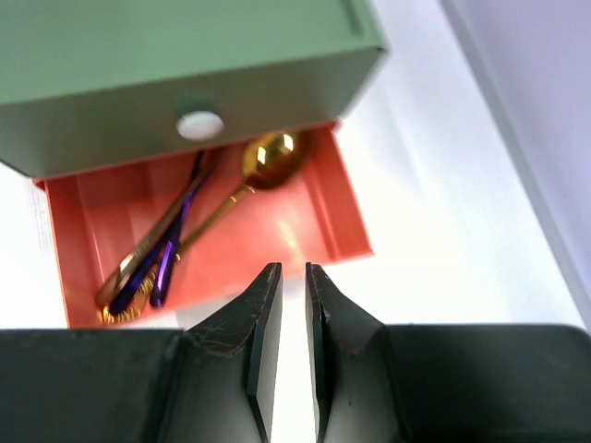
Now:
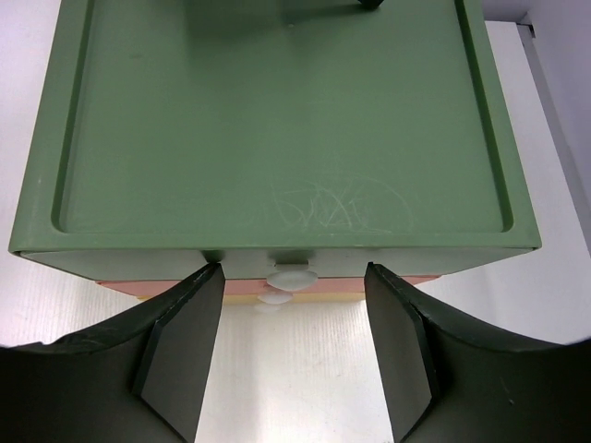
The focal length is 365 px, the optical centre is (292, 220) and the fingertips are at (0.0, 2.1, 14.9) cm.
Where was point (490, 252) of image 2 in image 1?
[355, 64]
